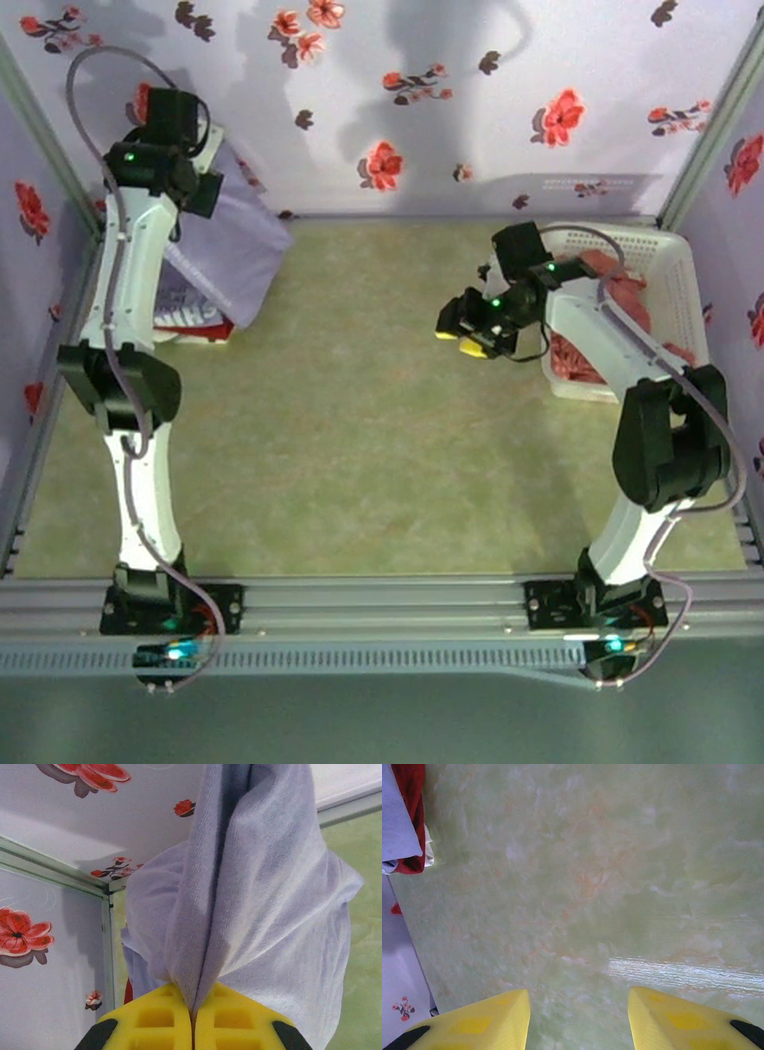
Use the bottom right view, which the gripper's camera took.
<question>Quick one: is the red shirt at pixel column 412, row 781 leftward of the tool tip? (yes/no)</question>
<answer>Yes.</answer>
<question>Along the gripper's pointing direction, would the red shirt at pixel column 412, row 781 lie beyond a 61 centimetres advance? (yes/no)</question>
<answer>No.</answer>
